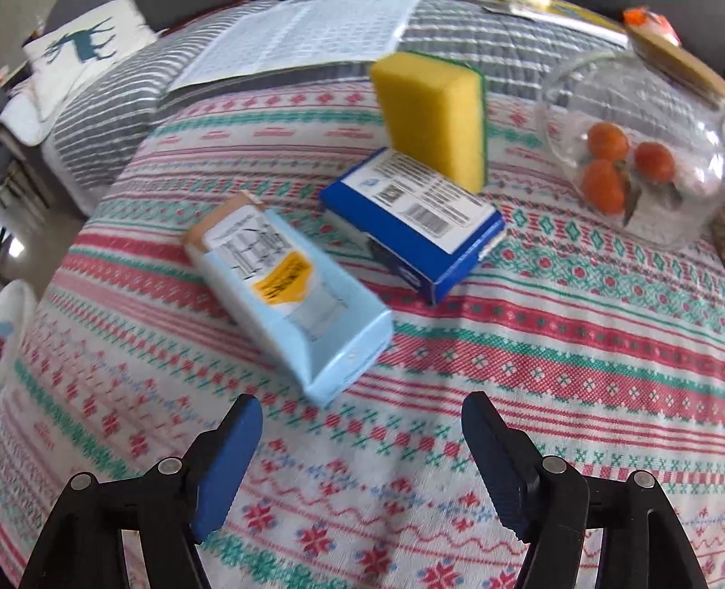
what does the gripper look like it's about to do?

pick up an item off the table

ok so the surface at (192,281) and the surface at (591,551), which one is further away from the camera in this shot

the surface at (192,281)

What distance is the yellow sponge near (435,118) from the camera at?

approximately 5.6 inches

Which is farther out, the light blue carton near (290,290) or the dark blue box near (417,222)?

the dark blue box

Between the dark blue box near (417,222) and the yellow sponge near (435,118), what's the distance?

approximately 2.1 inches

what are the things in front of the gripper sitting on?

They're on a table covered with a red, green and white patterned cloth.

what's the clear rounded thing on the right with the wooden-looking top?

a glass jar with a lid

